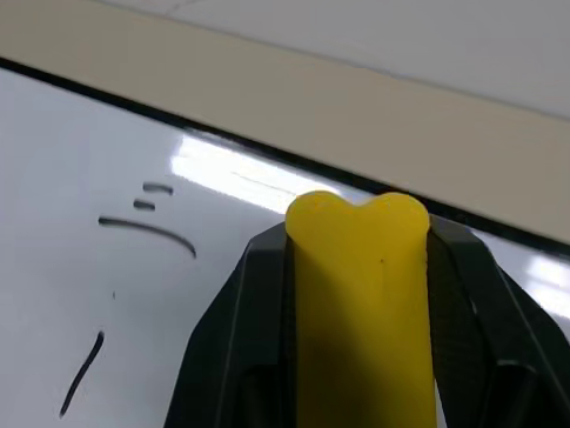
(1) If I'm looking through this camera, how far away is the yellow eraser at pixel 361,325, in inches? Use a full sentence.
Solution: The yellow eraser at pixel 361,325 lies at roughly 3.3 inches from the camera.
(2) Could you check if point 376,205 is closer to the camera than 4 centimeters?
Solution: No
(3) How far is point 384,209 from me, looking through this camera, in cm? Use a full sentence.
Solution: Point 384,209 lies at roughly 8.7 centimeters from the camera.
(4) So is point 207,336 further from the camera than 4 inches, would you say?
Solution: No
